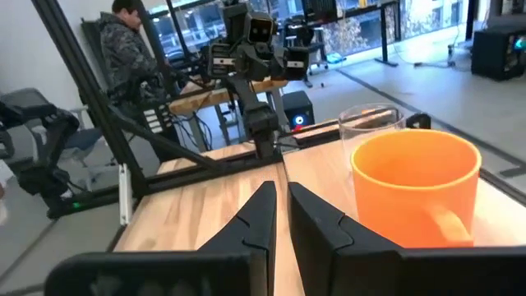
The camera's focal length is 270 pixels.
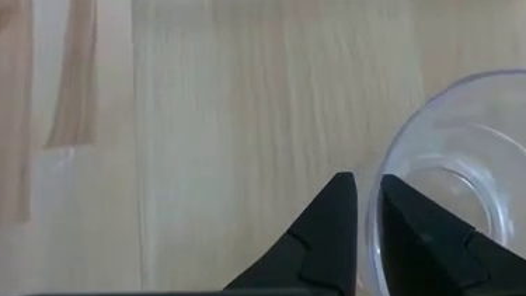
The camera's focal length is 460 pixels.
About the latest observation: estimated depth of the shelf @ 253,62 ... 0.19m
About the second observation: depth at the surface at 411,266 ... 0.08m
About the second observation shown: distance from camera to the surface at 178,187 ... 0.18m
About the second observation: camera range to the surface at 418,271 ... 0.08m
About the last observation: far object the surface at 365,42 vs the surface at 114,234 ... the surface at 114,234
